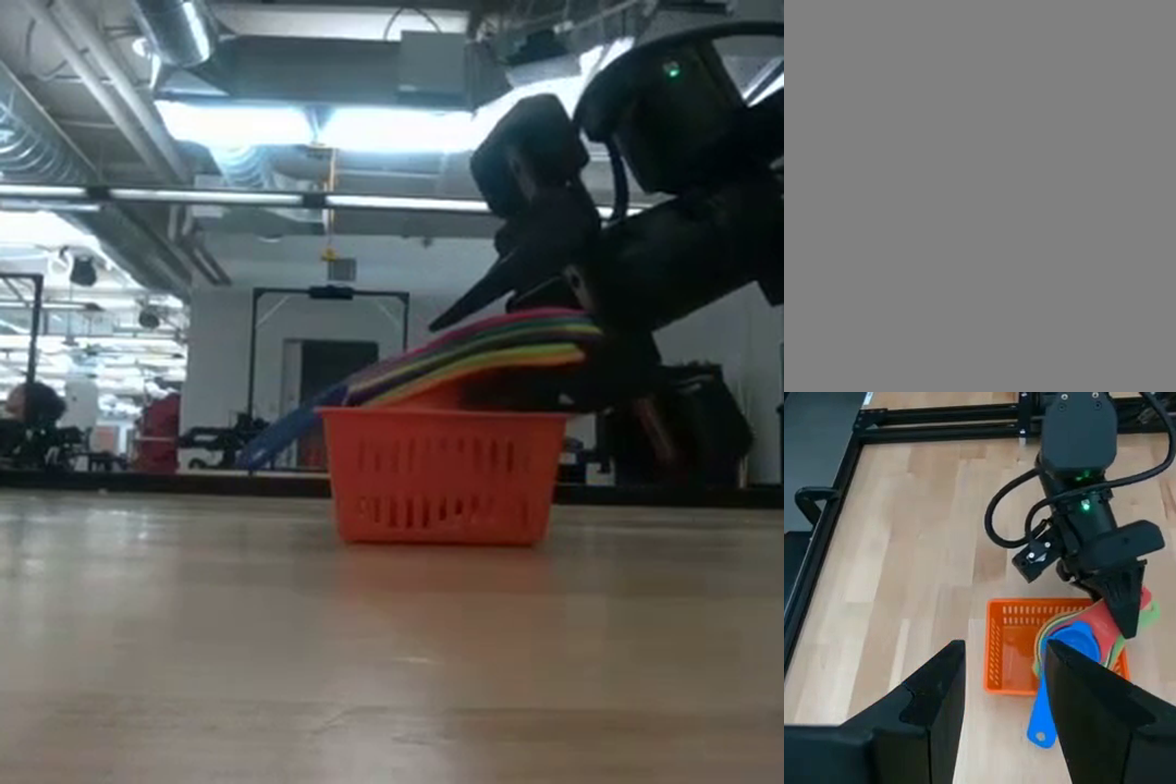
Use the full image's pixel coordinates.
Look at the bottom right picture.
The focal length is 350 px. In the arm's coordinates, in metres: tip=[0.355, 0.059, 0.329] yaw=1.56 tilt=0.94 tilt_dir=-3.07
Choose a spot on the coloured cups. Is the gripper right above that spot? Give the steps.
Coloured cups: at (1089, 639)
Going straight down, the gripper lands at: (1016, 776)
Gap right in the picture ≈ 0.077 m
Gap up in the picture ≈ 0.102 m
Picture right, in the arm's axes = (cos(yaw), sin(yaw)) = (cos(1.56), sin(1.56)) = (0.011, 1.000)
Picture up, in the arm's axes = (-sin(yaw), cos(yaw)) = (-1.000, 0.011)
Move = gap right · picture right + gap up · picture up = 0.077 · (0.011, 1.000) + 0.102 · (-1.000, 0.011) = (-0.101, 0.078) m
New position = tip + move = (0.355, 0.059) + (-0.101, 0.078) = (0.254, 0.137) m
Length of the move = √((-0.101)² + 0.078²) = 0.128 m
Lined up (within 0.02 m)? 0.128 ≥ 0.02, so no
